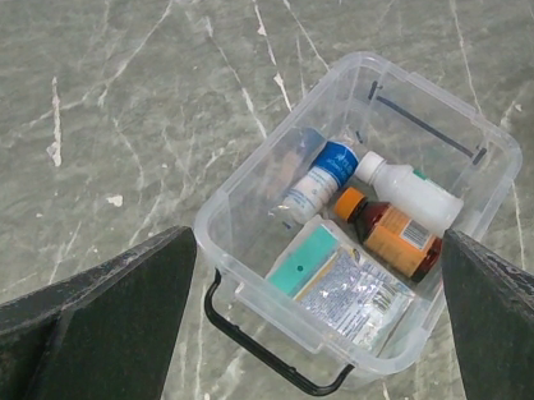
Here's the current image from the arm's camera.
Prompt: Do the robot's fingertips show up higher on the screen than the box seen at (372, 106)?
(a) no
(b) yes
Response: (a) no

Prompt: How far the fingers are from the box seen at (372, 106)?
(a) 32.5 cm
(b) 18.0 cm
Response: (a) 32.5 cm

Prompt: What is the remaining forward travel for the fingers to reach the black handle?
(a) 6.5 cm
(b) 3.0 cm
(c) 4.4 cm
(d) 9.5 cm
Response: (c) 4.4 cm

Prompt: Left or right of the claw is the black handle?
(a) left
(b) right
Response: (a) left

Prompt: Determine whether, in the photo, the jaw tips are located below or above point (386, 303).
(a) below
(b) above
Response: (b) above

